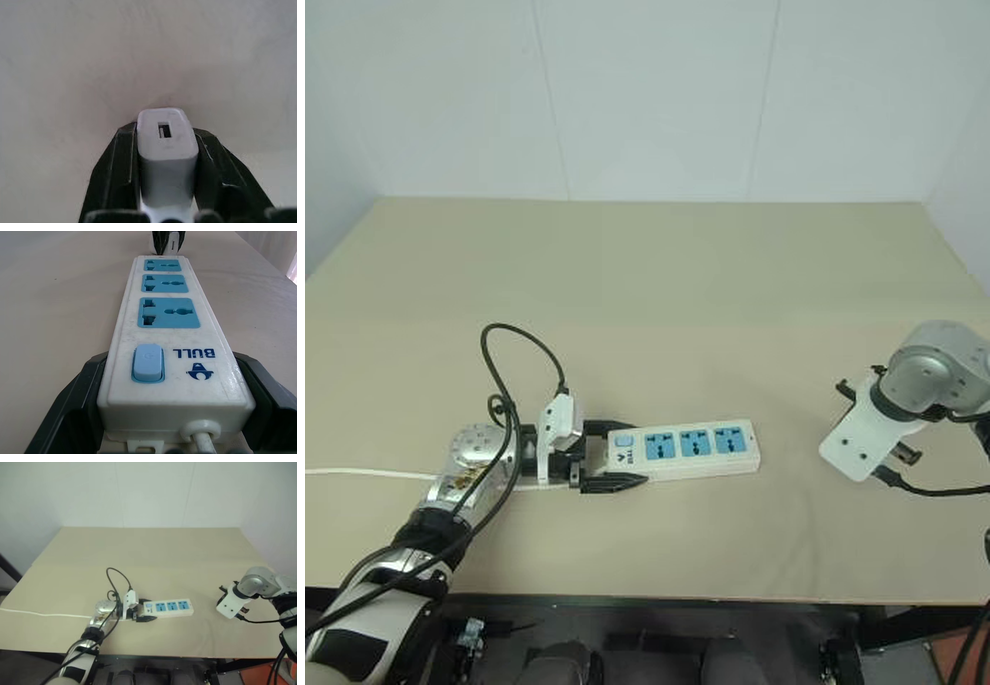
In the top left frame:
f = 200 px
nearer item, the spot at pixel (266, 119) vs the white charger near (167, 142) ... white charger near (167, 142)
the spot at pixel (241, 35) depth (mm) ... 90
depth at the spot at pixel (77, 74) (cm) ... 9.3
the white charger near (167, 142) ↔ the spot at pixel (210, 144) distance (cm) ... 1.6
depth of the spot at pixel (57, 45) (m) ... 0.087
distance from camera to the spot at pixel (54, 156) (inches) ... 4.6
